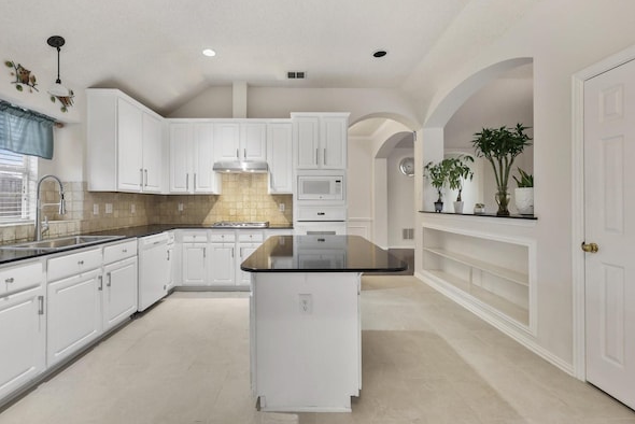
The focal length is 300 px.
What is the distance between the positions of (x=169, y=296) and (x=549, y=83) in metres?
4.62

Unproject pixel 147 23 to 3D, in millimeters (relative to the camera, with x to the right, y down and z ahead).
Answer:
(-1642, -1829, 2783)

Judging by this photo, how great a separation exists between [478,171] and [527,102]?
1929 mm

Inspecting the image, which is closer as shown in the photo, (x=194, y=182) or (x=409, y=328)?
(x=409, y=328)

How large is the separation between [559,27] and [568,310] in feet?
6.83

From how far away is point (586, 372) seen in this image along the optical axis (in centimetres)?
210

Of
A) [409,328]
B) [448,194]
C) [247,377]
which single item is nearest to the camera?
[247,377]

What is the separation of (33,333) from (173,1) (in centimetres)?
282

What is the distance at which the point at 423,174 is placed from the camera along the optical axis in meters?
4.61

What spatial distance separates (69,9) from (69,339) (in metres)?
2.64

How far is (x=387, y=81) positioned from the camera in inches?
172

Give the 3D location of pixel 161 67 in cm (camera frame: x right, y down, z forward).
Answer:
(-192, -179, 356)

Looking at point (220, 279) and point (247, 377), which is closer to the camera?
point (247, 377)

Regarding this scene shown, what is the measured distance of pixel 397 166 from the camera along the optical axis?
318 inches

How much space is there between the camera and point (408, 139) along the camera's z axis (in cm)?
763

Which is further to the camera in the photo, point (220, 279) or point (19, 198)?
point (220, 279)

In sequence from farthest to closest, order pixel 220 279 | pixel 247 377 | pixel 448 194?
1. pixel 448 194
2. pixel 220 279
3. pixel 247 377

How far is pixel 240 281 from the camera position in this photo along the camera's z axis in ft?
13.3

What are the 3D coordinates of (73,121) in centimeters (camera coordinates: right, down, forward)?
(-262, -98, 309)

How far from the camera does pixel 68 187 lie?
3126 millimetres

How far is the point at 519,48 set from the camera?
2655 millimetres

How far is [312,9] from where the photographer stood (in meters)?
2.74

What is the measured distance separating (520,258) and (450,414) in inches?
79.6
